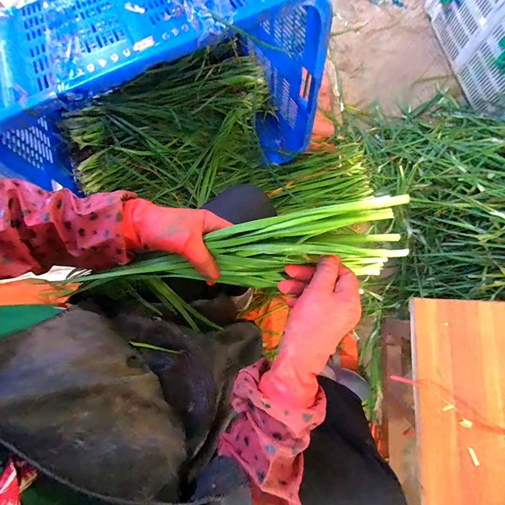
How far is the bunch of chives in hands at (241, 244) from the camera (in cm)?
32.4
